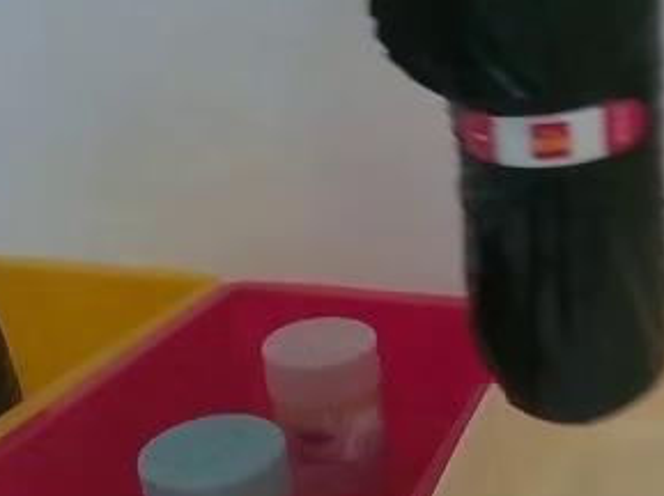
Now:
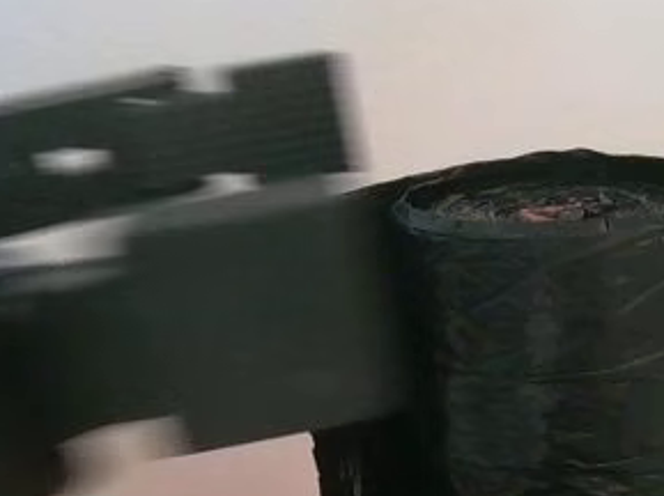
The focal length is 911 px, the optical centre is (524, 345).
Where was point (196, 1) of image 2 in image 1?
out of view
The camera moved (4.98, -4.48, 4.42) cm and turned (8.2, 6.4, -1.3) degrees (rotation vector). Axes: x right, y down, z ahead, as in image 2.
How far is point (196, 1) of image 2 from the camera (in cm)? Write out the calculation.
Same point in image 1: out of view, so can't triangulate
Depth by eye ≈ 41.7 cm
